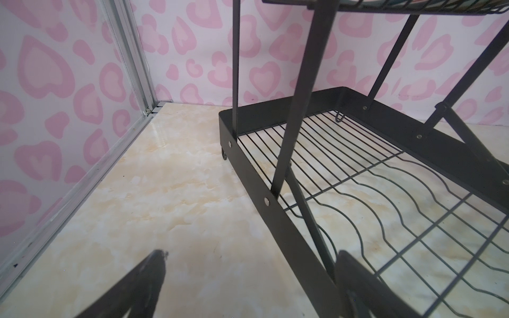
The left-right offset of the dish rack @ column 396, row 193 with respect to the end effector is 21.4 cm to the right.
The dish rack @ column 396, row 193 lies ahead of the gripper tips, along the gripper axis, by 14.4 cm.
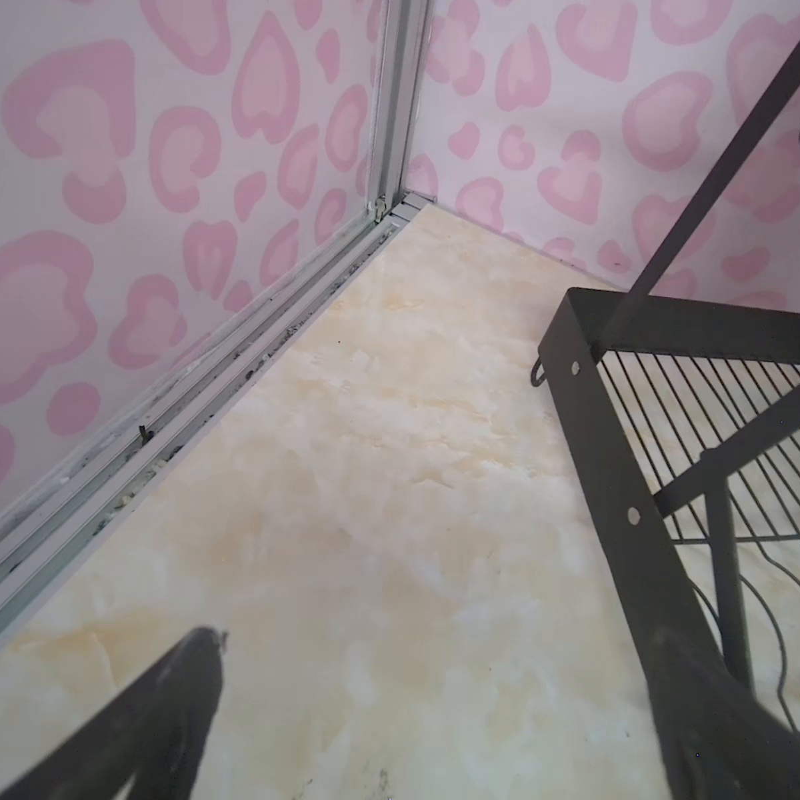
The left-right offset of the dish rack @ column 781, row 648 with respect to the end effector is 19.4 cm to the right.
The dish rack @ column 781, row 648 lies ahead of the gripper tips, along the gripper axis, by 9.9 cm.
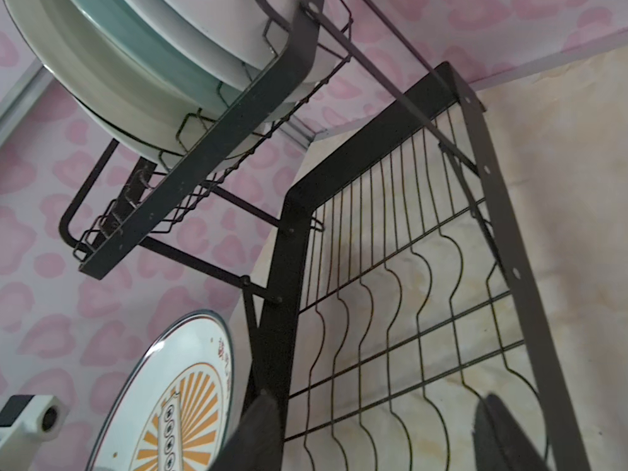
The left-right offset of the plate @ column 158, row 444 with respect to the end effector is 17.6 cm to the left.
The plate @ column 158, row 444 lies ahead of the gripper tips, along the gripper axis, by 15.6 cm.
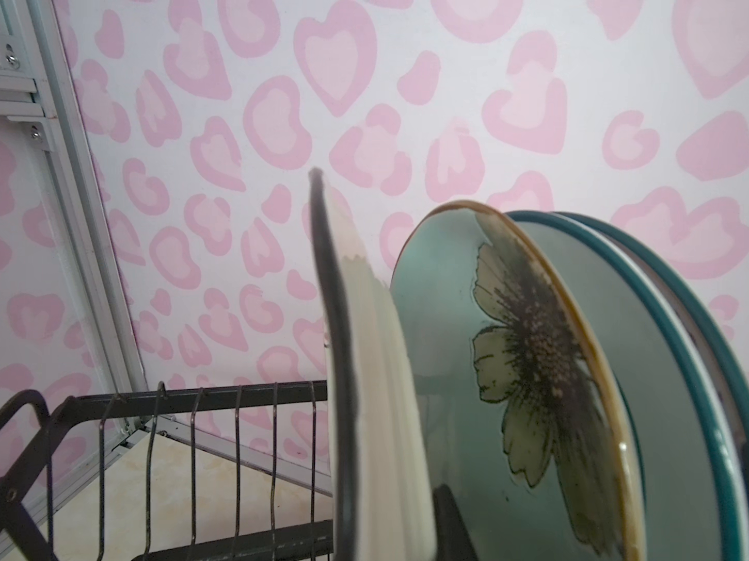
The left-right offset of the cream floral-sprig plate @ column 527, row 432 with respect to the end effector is 4.3 cm to the right.
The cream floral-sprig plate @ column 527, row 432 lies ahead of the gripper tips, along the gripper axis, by 2.8 cm.
